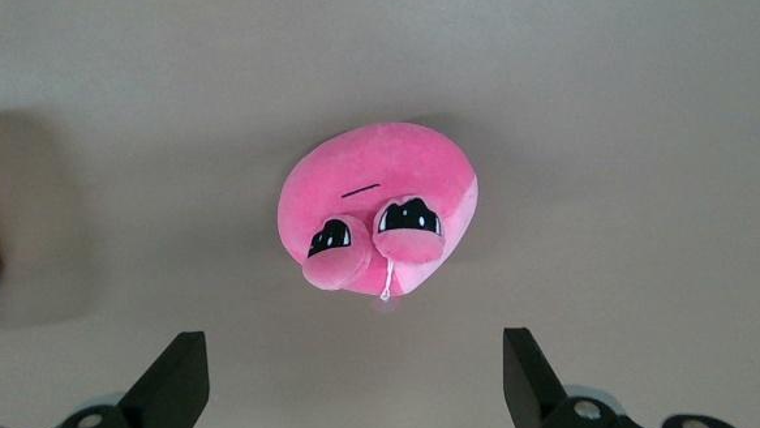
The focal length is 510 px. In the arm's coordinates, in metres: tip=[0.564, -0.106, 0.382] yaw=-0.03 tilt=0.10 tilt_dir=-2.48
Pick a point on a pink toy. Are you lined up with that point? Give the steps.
Pink toy: pixel (378, 205)
Where the gripper would land: (396, 169)
Gap right in the image ≈ -0.014 m
Gap up in the image ≈ -0.025 m
Image right, in the arm's axes = (cos(yaw), sin(yaw)) = (cos(-0.03), sin(-0.03)) = (1.000, -0.030)
Image up, in the arm's axes = (-sin(yaw), cos(yaw)) = (0.030, 1.000)
Move = gap right · image right + gap up · image up = -0.014 · (1.000, -0.030) + (-0.025) · (0.030, 1.000) = (-0.015, -0.025) m
Target = tip + move = (0.564, -0.106) + (-0.015, -0.025) = (0.549, -0.131) m
Distance to move = √((-0.015)² + (-0.025)²) = 0.029 m
Lined up (within 0.02 m)? 0.029 ≥ 0.02, so no
